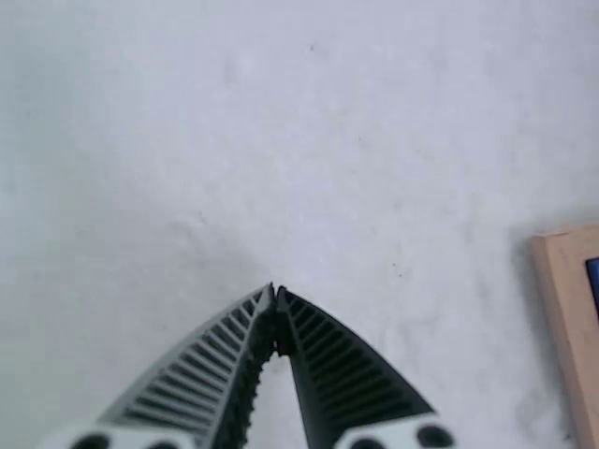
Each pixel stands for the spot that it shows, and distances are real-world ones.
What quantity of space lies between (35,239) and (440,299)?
0.128m

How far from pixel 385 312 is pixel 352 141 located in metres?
0.052

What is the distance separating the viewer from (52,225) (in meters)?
0.136

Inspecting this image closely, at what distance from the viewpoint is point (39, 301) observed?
139 millimetres

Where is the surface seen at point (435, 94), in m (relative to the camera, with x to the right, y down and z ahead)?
(0.042, -0.036, 0.122)

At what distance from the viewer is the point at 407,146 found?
0.407 ft

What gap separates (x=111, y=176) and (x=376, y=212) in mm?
82

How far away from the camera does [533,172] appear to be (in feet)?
0.396

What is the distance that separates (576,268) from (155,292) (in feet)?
0.406

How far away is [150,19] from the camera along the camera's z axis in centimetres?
12.8

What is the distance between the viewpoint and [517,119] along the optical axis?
120mm

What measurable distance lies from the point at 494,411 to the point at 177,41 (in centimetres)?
14.5

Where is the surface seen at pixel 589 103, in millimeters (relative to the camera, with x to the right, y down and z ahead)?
(83, -32, 117)

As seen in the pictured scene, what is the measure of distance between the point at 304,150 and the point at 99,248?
0.072 metres

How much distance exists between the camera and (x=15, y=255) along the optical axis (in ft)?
0.455

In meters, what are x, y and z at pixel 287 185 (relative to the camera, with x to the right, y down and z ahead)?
(-0.001, -0.010, 0.128)

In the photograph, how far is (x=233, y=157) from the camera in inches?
5.08

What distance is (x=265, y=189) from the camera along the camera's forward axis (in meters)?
0.129
